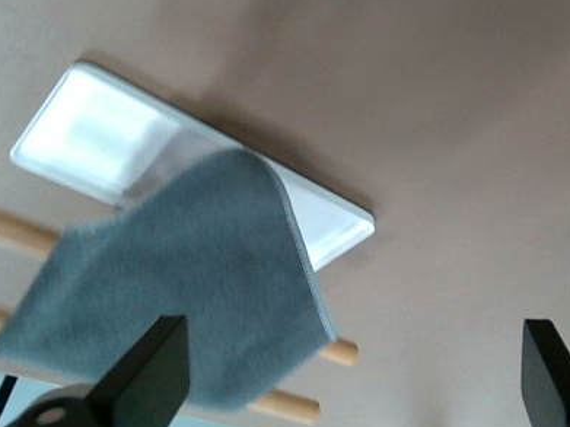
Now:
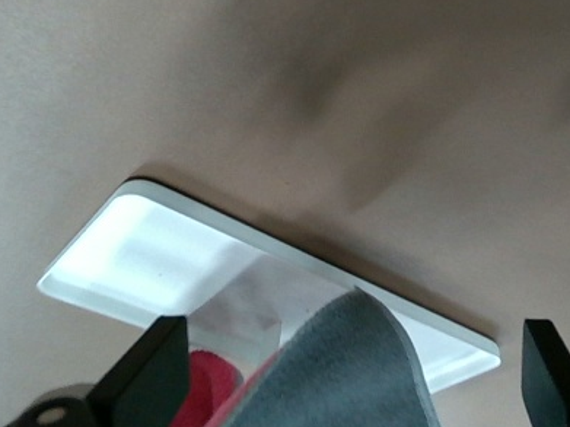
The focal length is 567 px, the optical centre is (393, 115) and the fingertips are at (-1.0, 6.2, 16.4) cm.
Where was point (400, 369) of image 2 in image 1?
[274, 201]
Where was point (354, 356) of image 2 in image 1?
[238, 187]
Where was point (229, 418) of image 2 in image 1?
[142, 214]
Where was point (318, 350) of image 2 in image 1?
[209, 178]
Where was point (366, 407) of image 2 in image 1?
[248, 224]
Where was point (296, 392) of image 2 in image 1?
[192, 205]
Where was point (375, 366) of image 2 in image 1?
[254, 196]
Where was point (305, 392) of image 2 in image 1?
[199, 206]
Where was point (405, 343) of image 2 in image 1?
[280, 185]
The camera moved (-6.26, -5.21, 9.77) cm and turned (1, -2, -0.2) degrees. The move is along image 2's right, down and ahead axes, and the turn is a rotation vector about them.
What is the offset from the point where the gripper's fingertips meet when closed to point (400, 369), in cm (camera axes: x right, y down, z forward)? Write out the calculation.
Same point in image 1: (274, 201)
Lens distortion: small
Corrected for the turn = (274, 201) rotated by (-1, 2, 0.2) degrees = (294, 210)
Disparity in y = 210 - 369 = -159 px
Pixels from centre = 210 - 115 = 95 px
Depth = (focal length * move down - pixels from centre * move ahead) / disparity = (567 * (-5.21) - 95 * 9.77) / (-159) = (-2954.07 - 928.15) / (-159) = -3882.22 / (-159) = 24.4 cm
Right of the camera = (x - centre x) * depth / focal length = (400 - 393) * 24.4 / 567 = 0.3 cm
Down from the camera = (y - centre y) * depth / focal length = (369 - 115) * 24.4 / 567 = 10.9 cm
Offset = (right, down, depth) - fingertips = (0.3, 10.9, 24.4) - (-1.0, 6.2, 16.4) = (1.3, 4.7, 8.0) cm
Between the fingers? no
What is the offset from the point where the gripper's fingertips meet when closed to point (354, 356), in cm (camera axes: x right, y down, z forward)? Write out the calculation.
Same point in image 1: (238, 187)
Lens distortion: small
Corrected for the turn = (238, 187) rotated by (-1, 2, 0.2) degrees = (258, 196)
Disparity in y = 196 - 356 = -160 px
Pixels from centre = 196 - 115 = 81 px
Depth = (focal length * move down - pixels from centre * move ahead) / disparity = (567 * (-5.21) - 81 * 9.77) / (-160) = (-2954.07 - 791.37) / (-160) = -3745.44 / (-160) = 23.4 cm
Right of the camera = (x - centre x) * depth / focal length = (354 - 393) * 23.4 / 567 = -1.6 cm
Down from the camera = (y - centre y) * depth / focal length = (356 - 115) * 23.4 / 567 = 9.9 cm
Offset = (right, down, depth) - fingertips = (-1.6, 9.9, 23.4) - (-1.0, 6.2, 16.4) = (-0.6, 3.7, 7.0) cm
Between the fingers? no
